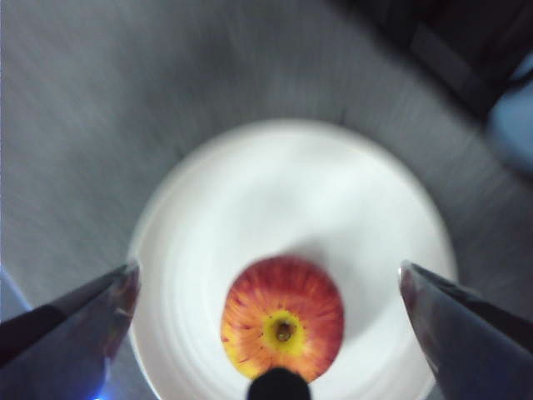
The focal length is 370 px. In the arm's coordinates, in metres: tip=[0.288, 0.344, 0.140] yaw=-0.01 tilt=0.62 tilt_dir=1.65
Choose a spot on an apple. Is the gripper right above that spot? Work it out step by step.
Apple: pixel (283, 325)
Where the gripper would land: (278, 277)
Gap right in the picture ≈ 0.001 m
Gap up in the picture ≈ -0.023 m
Picture right, in the arm's axes = (cos(yaw), sin(yaw)) = (cos(-0.01), sin(-0.01)) = (1.000, -0.010)
Picture up, in the arm's axes = (-sin(yaw), cos(yaw)) = (0.010, 1.000)
Move = gap right * picture right + gap up * picture up = 0.001 * (1.000, -0.010) + (-0.023) * (0.010, 1.000) = (0.001, -0.023) m
Goal = tip + move = (0.288, 0.344) + (0.001, -0.023) = (0.289, 0.321) m
Distance to move = sqrt(0.001^2 + (-0.023)^2) = 0.023 m
Lined up (within 0.02 m)? 0.023 >= 0.02, so no
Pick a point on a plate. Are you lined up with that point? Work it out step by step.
Plate: pixel (250, 208)
Where the gripper would land: (278, 277)
Gap right in the picture ≈ -0.022 m
Gap up in the picture ≈ 0.048 m
Picture right, in the arm's axes = (cos(yaw), sin(yaw)) = (cos(-0.01), sin(-0.01)) = (1.000, -0.010)
Picture up, in the arm's axes = (-sin(yaw), cos(yaw)) = (0.010, 1.000)
Move = gap right * picture right + gap up * picture up = -0.022 * (1.000, -0.010) + 0.048 * (0.010, 1.000) = (-0.022, 0.048) m
Goal = tip + move = (0.288, 0.344) + (-0.022, 0.048) = (0.266, 0.392) m
Distance to move = sqrt((-0.022)^2 + 0.048^2) = 0.053 m
Lined up (within 0.02 m)? 0.053 >= 0.02, so no
